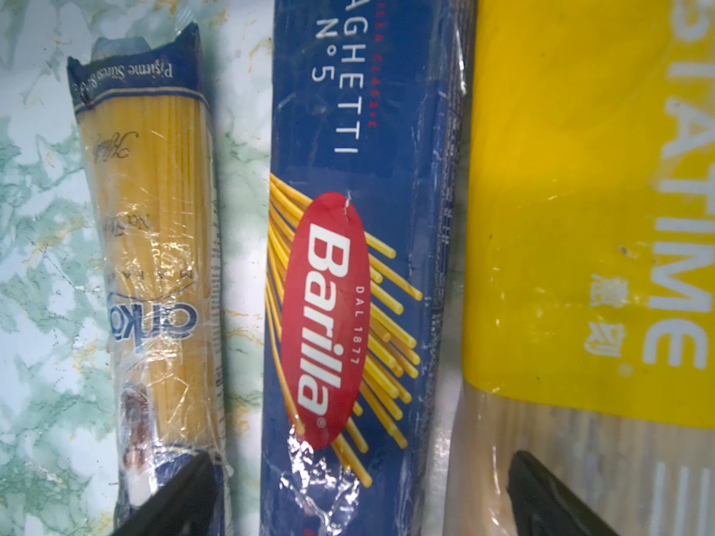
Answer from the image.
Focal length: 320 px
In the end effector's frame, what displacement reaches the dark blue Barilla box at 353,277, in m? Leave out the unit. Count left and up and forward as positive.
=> (+0.00, +0.04, +0.04)
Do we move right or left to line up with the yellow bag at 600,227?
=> right
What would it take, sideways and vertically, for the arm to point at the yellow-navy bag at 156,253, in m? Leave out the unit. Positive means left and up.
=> (+0.10, +0.03)
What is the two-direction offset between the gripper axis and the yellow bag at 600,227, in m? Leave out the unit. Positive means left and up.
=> (-0.07, +0.06)
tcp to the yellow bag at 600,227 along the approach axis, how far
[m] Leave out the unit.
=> 0.03
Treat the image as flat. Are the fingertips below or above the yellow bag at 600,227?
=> below
